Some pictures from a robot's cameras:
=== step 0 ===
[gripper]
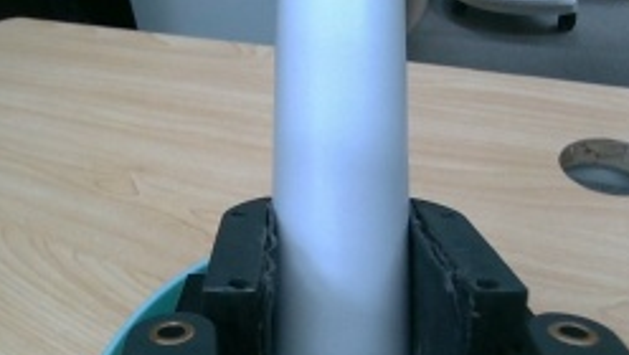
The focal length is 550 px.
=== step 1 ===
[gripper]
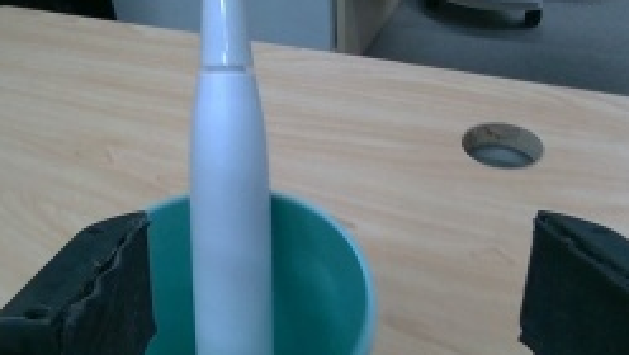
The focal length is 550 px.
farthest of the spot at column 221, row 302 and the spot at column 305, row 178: the spot at column 305, row 178
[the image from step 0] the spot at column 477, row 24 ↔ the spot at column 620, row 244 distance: 66.0 in
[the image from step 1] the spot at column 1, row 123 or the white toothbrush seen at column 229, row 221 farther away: the spot at column 1, row 123
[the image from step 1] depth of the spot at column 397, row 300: 10.5 in
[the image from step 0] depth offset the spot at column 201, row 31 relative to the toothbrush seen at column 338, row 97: 52.6 in
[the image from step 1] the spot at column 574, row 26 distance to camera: 69.7 in
